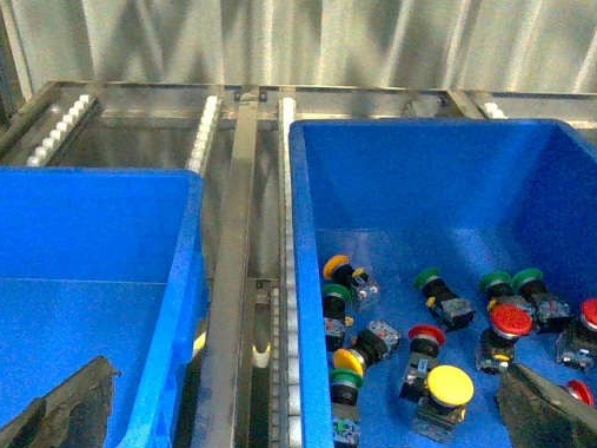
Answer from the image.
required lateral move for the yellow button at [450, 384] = right
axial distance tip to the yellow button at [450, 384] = 23.5 cm
